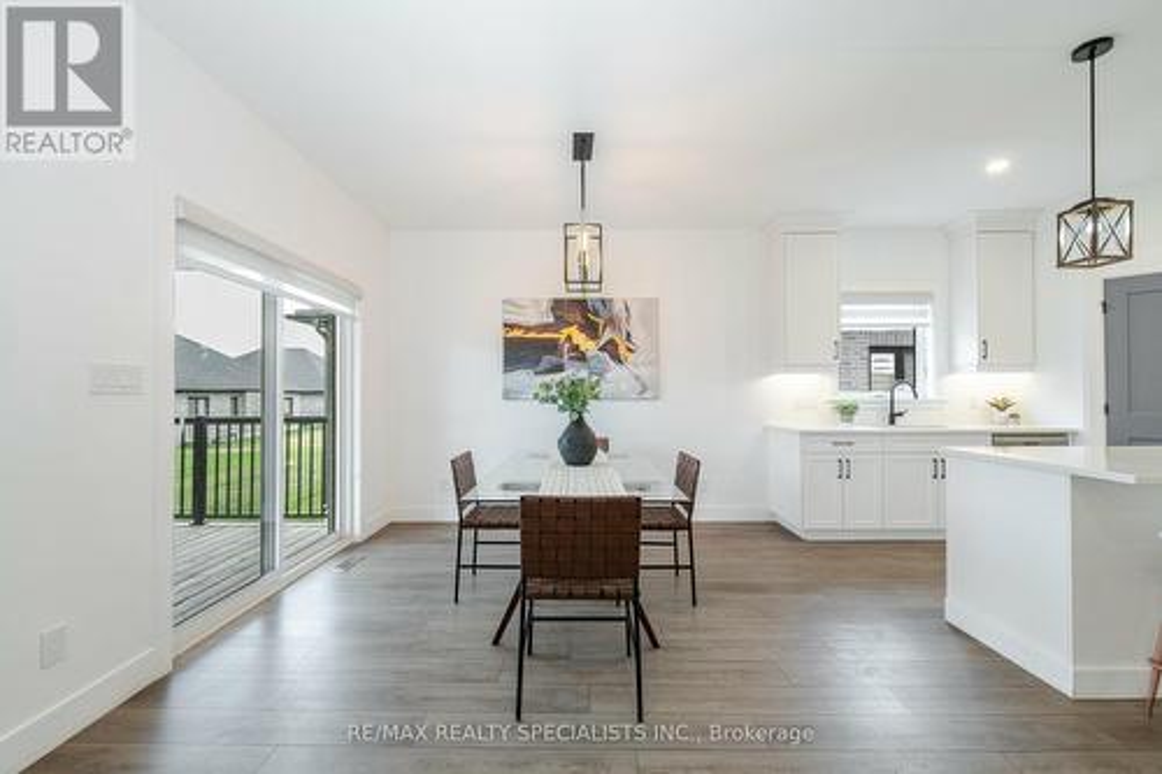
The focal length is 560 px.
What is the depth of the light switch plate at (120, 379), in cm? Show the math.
Edges: (89, 379), (144, 379)
Physical size ~ 21.7 cm
Size in pixels = 144 - 89 = 55 px
Depth = focal length * physical size / size in pixels = 560 * 21.7 / 55 = 220.9 cm
